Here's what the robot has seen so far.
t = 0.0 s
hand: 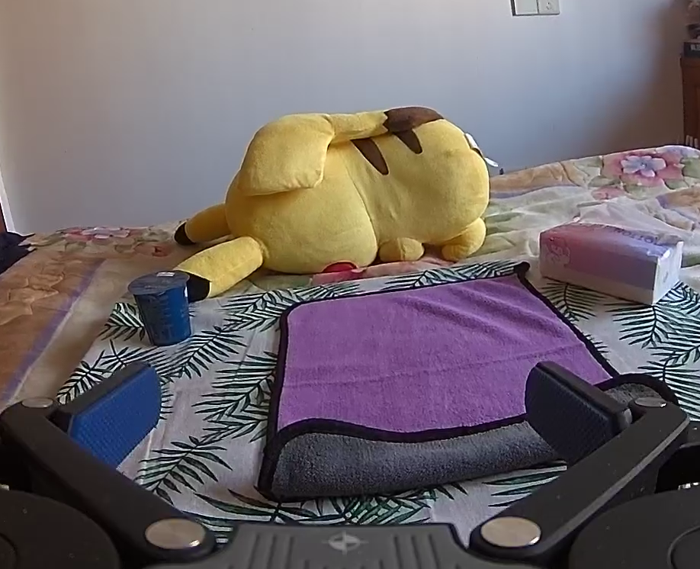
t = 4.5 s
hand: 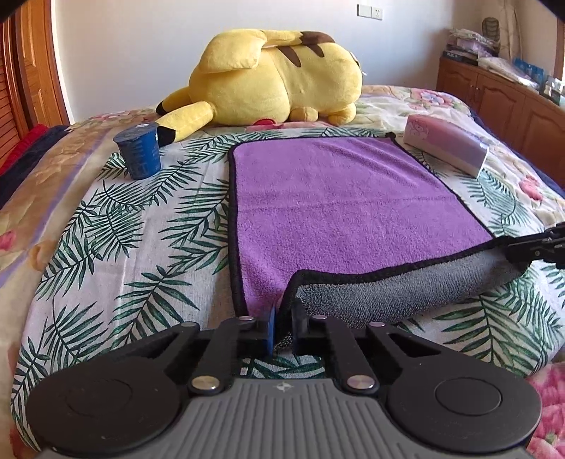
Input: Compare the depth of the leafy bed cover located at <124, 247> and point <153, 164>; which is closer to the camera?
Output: Looks like the leafy bed cover located at <124, 247>.
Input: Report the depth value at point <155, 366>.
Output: Close to 2.5 inches.
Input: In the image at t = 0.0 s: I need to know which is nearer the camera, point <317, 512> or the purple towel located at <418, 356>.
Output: I'd say point <317, 512>.
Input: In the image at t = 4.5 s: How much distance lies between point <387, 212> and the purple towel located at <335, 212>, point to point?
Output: Estimated: 2.3 inches.
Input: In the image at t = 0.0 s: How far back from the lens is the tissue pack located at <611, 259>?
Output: 22.5 inches or so.
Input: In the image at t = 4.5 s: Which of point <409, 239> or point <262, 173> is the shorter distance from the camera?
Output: The nearer one is point <409, 239>.
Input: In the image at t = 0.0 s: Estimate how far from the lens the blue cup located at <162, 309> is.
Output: 22.7 inches.
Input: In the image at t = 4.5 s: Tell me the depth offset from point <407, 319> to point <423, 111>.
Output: 19.7 inches farther.
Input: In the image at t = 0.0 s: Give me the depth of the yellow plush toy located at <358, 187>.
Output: It's about 31.2 inches away.
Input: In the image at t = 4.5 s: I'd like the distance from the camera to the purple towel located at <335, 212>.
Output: Roughly 10.2 inches from the viewpoint.
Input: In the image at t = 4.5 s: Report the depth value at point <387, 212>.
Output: Looks like 10.3 inches.
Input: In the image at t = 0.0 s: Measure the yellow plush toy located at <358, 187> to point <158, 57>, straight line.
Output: Somewhere around 47.8 inches.
